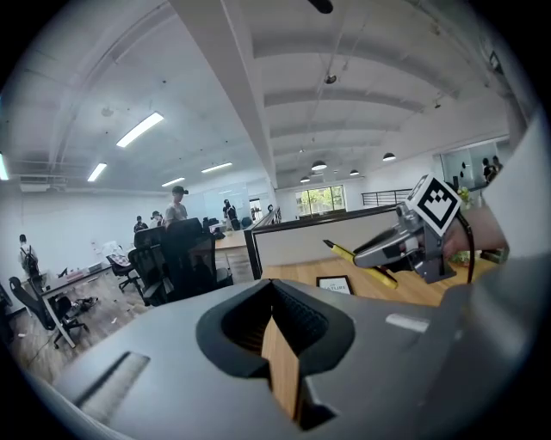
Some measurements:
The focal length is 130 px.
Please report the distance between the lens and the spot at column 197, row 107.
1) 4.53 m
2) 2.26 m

2) 2.26 m

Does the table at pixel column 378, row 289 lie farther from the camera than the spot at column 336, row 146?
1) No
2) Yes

1) No

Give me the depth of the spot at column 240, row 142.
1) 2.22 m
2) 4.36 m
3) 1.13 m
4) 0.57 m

2) 4.36 m

